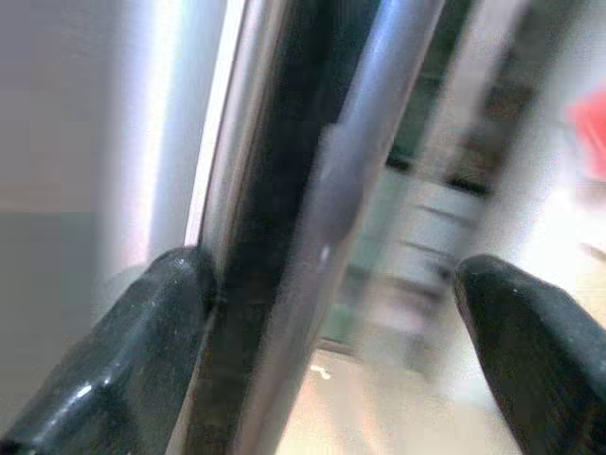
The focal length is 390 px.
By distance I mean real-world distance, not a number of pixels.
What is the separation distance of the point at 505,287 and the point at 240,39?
76 millimetres

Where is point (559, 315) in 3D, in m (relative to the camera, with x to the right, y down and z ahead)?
(0.043, 0.015, 0.065)

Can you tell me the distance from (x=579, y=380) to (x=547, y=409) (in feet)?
0.033

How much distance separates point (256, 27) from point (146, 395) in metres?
0.073

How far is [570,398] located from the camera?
6.0 centimetres

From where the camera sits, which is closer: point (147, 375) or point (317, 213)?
point (147, 375)

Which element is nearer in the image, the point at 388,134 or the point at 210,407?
the point at 388,134

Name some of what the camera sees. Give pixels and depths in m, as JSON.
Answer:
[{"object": "long vertical handle", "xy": [350, 190], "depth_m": 0.082}]

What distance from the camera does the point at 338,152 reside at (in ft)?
0.261

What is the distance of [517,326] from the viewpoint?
0.074 m

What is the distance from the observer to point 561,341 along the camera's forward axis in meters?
0.063

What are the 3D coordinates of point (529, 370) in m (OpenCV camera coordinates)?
(0.041, 0.026, 0.071)

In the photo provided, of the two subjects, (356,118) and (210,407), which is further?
(210,407)

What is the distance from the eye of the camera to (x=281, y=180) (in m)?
0.082

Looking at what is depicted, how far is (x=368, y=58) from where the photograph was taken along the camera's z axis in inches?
2.96

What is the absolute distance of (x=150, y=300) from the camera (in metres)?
0.068

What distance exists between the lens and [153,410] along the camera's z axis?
66mm

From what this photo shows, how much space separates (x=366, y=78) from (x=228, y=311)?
0.204 feet
